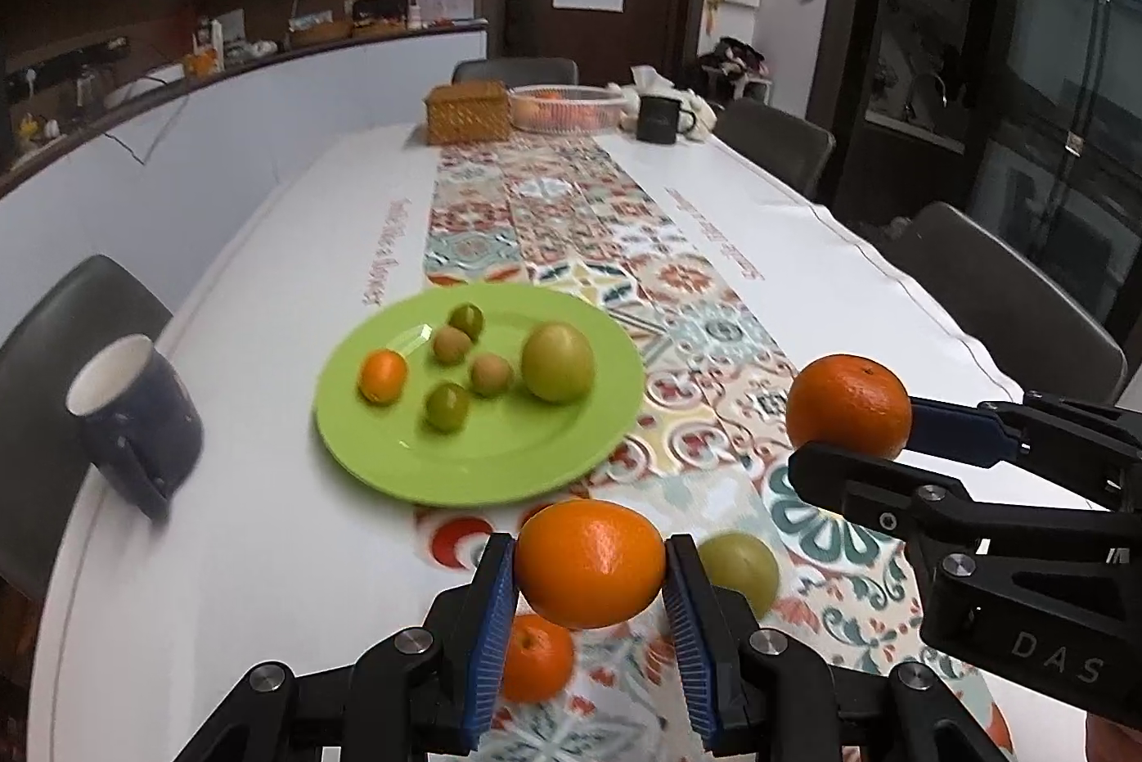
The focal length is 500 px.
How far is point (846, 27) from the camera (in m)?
1.284
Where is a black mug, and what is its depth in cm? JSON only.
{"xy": [661, 113], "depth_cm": 83.4}
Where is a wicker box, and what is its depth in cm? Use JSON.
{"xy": [465, 110], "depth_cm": 77.5}
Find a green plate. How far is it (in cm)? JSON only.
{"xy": [520, 445], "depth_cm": 29.7}
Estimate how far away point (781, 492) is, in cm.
28.9
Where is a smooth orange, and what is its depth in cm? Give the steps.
Pixel: (588, 560)
Edges: (514, 564), (664, 564)
Size in pixels = 664 − 514 = 150 px
Physical size ≈ 3.4 cm
Depth = focal length × physical size / size in pixels = 500 × 3.4 / 150 = 11.3 cm
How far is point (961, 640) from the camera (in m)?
0.067
